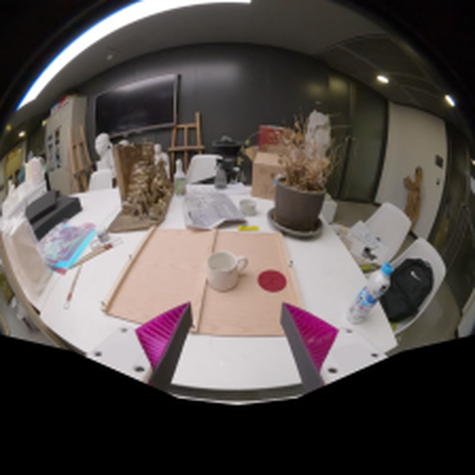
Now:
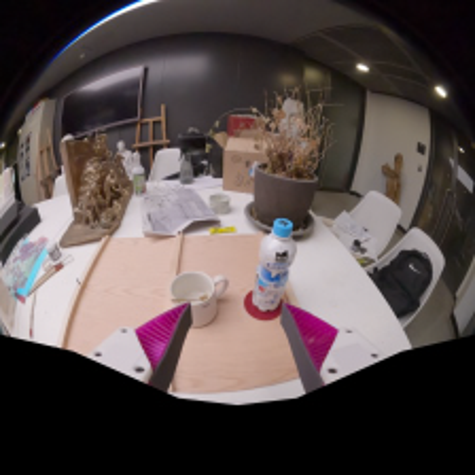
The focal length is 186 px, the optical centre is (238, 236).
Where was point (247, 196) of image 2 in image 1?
[269, 202]
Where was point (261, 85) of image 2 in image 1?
[290, 97]
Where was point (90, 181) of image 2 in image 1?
[138, 181]
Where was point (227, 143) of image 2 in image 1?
[256, 157]
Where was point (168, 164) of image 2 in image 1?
[203, 169]
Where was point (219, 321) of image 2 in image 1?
[238, 288]
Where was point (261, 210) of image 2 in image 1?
[279, 215]
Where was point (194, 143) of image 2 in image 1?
[227, 150]
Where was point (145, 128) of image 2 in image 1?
[180, 133]
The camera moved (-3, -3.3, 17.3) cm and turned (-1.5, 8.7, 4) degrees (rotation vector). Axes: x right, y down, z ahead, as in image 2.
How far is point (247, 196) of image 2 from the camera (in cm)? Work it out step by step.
Match in image 1: (269, 202)
Lens distortion: small
Corrected for the turn = (269, 202) rotated by (1.5, -8.7, -4) degrees = (238, 196)
Disparity in x = 238 - 247 = -9 px, too small to triangulate
Depth by eye ≈ 91.1 cm
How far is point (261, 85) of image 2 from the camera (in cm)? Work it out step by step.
Match in image 1: (290, 97)
Lens distortion: too large to triangulate
Depth by eye ≈ 196.3 cm
